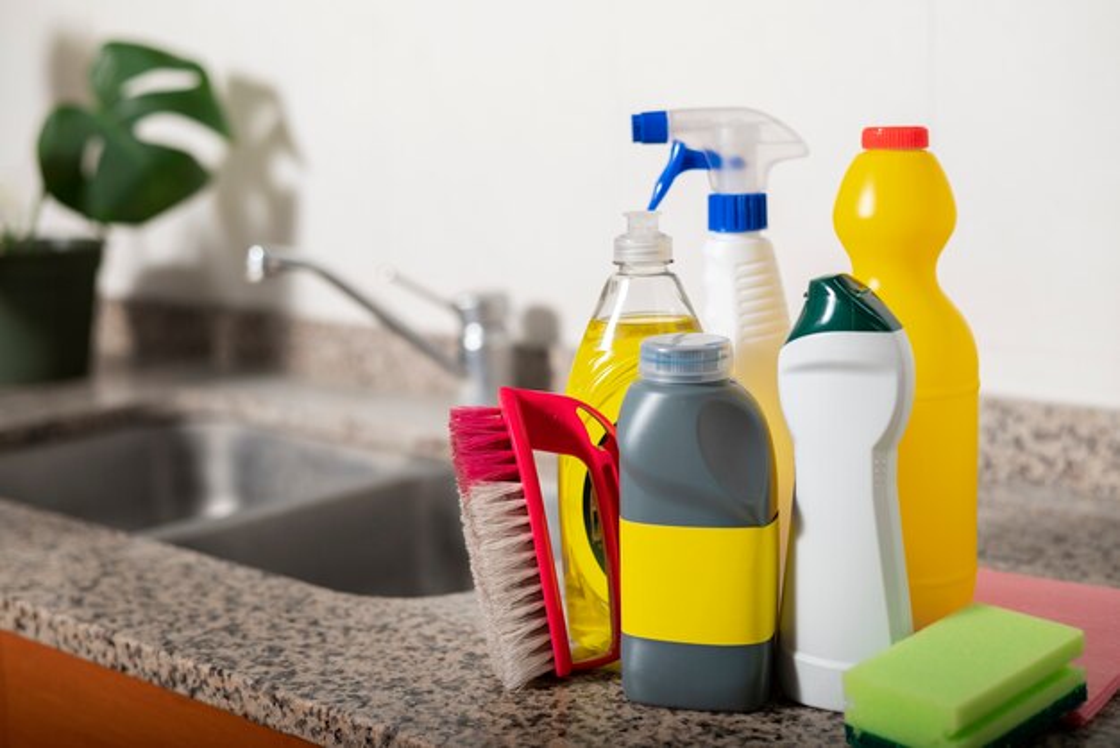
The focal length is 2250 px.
### what depth is the cleaning supply @ (x=943, y=349) at
Use m. Format: JSON
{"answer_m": 1.23}

### how far the scrub brush @ (x=525, y=527) from the dark green bottle cap @ (x=841, y=308)
Use m. Format: JSON
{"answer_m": 0.21}

### How far do you reckon the gray and yellow bottle @ (x=695, y=530) is from the cleaning supply @ (x=943, y=349) in m? Format: JSON
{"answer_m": 0.18}

